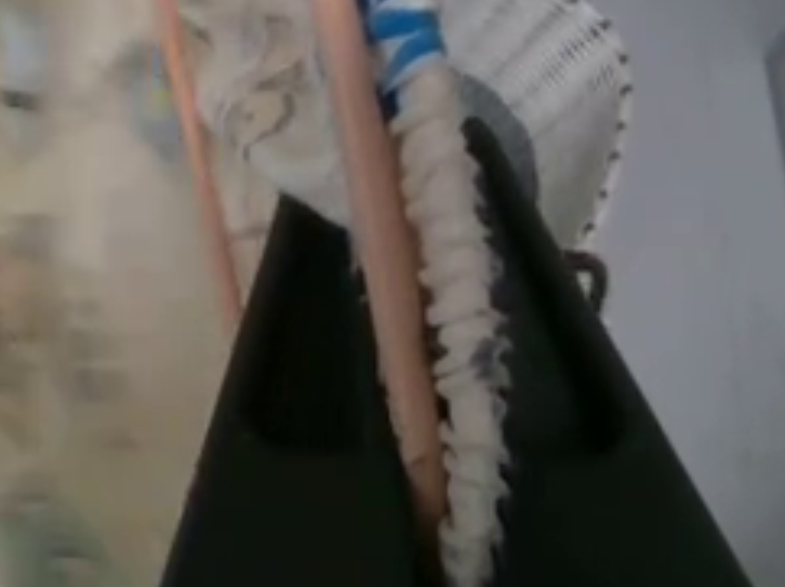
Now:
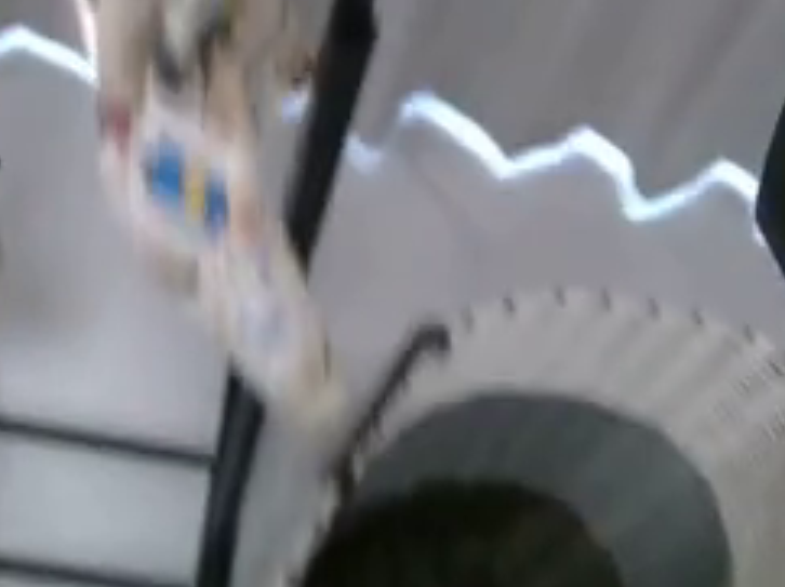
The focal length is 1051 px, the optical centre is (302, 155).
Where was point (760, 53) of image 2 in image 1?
out of view
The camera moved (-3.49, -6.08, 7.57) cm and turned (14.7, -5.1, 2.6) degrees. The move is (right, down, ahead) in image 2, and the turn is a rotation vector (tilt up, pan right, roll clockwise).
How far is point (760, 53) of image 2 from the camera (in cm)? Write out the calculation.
In image 1: out of view, so can't triangulate
Depth by eye ≈ 131.7 cm
